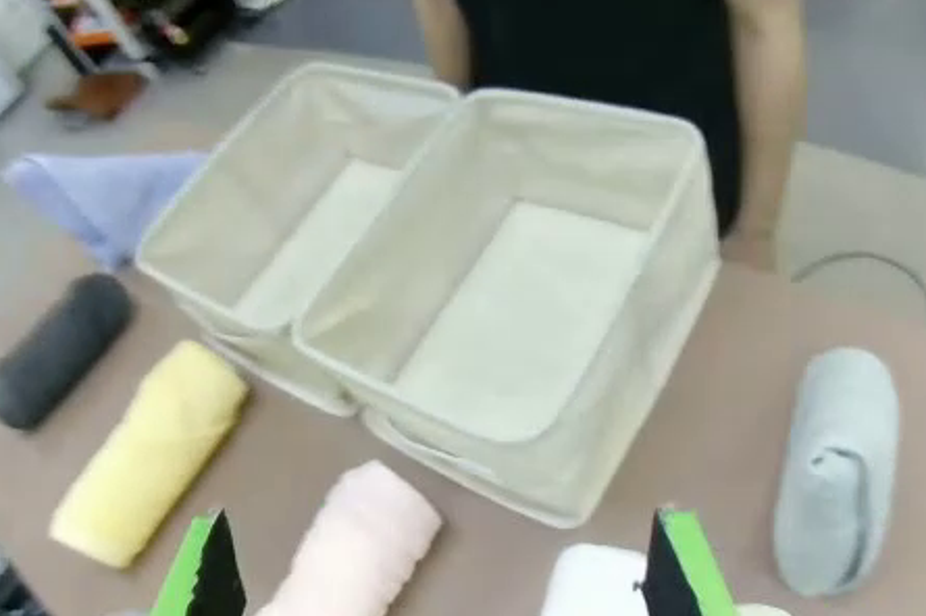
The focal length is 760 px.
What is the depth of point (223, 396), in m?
0.669
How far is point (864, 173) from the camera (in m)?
1.642
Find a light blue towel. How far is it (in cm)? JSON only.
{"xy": [833, 504], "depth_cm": 33.3}
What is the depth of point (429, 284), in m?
0.662
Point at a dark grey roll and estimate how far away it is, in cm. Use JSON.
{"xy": [42, 369], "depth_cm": 76.6}
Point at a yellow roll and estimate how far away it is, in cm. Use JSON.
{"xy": [182, 413], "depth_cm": 64.5}
